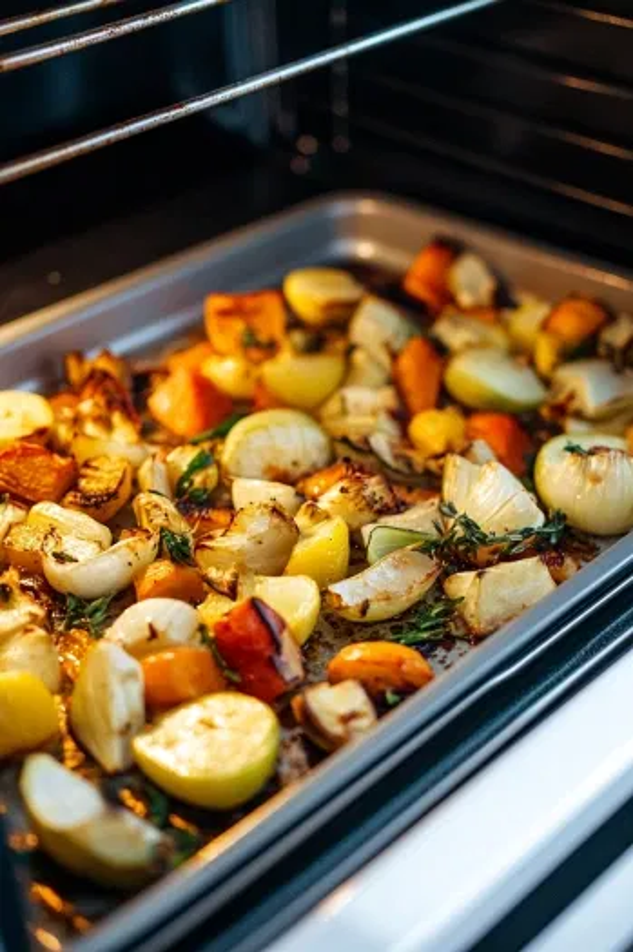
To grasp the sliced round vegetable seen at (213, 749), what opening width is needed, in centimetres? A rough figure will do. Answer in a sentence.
My estimate is 5 centimeters.
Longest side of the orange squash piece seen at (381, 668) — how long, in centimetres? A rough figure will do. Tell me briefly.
Around 4 centimeters, longest side.
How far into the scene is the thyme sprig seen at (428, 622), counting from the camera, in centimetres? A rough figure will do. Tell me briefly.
Roughly 73 centimeters.
